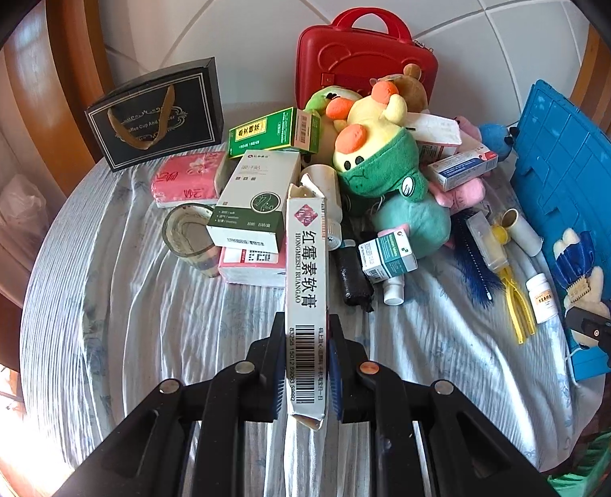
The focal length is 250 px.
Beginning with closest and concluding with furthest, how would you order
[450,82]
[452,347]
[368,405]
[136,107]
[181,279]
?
[368,405] → [452,347] → [181,279] → [136,107] → [450,82]

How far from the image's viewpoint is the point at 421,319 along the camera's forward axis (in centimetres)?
27.6

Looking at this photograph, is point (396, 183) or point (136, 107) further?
point (136, 107)

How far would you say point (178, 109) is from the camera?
377mm

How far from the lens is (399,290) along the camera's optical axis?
27.7cm

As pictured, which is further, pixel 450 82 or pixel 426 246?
pixel 450 82

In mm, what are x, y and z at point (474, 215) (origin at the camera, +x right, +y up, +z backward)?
(254, 53, -310)

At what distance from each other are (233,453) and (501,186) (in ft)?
2.191

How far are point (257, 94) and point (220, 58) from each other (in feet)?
0.517

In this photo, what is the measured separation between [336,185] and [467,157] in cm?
21.3

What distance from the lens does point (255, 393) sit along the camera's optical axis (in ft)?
0.216

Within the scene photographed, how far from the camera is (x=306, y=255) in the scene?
0.362ft

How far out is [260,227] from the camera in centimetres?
23.8

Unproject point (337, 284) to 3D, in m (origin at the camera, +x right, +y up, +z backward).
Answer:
(0.039, -0.044, -0.297)

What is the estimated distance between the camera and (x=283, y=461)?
0.182m

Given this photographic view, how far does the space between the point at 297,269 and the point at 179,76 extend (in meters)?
0.446

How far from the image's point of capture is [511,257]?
1.095ft

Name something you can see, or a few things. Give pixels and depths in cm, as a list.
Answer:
- table (104, 307): 25.4 cm
